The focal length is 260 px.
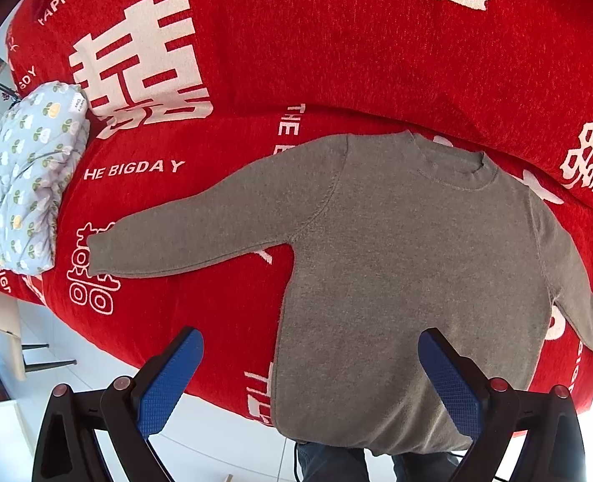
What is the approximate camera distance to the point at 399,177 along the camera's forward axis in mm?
348

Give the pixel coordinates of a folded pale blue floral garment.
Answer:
[19, 187]

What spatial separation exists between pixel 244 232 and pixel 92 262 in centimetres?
33.1

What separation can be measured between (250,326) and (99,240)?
0.346 m

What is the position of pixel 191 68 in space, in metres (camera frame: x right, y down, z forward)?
(-0.194, -0.315, 0.361)

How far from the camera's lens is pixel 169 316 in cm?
36.9

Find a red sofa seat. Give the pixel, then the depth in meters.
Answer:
[207,304], 0.352 meters

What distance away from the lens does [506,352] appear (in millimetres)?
252

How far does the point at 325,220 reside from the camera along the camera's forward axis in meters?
0.341

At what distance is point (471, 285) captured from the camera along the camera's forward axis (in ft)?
0.943

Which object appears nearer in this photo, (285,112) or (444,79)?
(444,79)

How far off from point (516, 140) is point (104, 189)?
77.9 centimetres

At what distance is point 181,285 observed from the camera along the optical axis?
375 millimetres

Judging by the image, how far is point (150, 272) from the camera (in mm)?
374

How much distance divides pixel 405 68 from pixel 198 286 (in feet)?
1.407

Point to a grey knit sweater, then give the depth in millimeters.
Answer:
[411, 270], 306 millimeters

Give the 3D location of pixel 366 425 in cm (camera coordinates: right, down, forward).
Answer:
(9.2, 24.9, 27.1)

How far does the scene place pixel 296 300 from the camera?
315mm

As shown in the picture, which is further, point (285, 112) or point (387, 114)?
point (285, 112)

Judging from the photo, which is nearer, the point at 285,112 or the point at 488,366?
the point at 488,366
